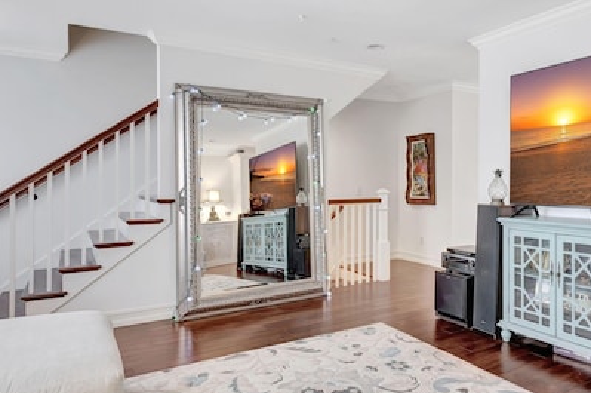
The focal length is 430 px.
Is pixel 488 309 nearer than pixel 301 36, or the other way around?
pixel 488 309

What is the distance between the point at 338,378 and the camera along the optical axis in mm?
2828

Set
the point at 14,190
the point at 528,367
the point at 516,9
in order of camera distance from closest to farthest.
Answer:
the point at 528,367 → the point at 516,9 → the point at 14,190

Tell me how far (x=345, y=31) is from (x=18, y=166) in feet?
12.1

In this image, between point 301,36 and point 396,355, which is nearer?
point 396,355

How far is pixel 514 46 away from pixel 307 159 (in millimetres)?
2418

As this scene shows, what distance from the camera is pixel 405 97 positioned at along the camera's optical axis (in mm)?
6957

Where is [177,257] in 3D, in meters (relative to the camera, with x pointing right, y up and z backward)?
(-1.14, -0.60, -4.39)

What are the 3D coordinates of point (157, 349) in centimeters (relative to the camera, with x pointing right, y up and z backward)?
(-108, -123, -357)

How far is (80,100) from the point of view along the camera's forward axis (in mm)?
5138

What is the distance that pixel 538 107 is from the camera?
135 inches

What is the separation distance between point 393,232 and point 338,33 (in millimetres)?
4016

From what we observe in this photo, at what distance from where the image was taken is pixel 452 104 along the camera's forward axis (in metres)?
6.13

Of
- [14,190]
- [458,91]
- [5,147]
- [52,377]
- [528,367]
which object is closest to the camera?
[52,377]

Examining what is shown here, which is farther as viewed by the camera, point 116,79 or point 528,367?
point 116,79

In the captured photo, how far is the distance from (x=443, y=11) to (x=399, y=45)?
96cm

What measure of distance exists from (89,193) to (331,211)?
2.85m

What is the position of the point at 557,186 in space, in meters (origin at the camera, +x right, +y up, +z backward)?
(2.13, 0.08, -3.27)

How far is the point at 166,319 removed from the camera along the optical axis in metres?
4.37

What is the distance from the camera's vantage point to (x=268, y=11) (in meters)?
3.68

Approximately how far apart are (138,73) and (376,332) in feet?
13.2

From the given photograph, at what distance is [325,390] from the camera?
2.67m

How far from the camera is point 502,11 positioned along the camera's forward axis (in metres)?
3.42
